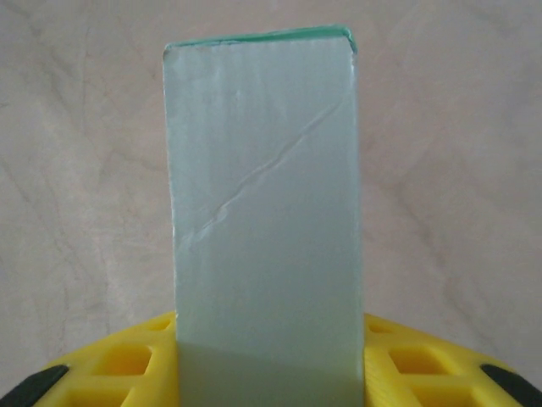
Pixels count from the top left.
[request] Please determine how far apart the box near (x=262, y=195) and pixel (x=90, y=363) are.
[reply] About 1.9 in, straight-line.
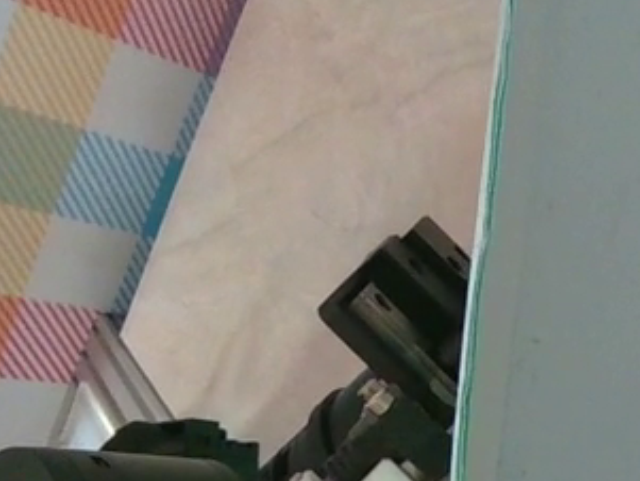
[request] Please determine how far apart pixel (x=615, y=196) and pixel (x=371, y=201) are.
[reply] About 16.6 in, straight-line.
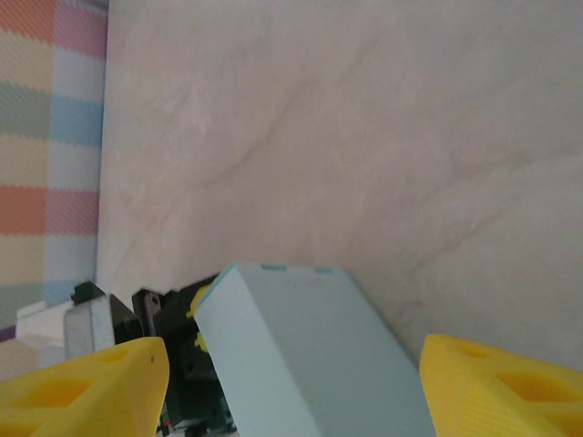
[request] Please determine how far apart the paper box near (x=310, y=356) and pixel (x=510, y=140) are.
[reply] About 5.8 in, straight-line.
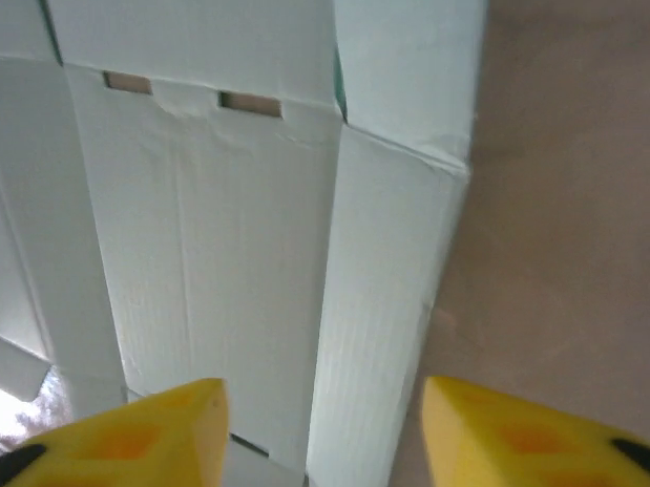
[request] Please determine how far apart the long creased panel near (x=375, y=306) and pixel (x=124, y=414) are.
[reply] About 3.1 in, straight-line.
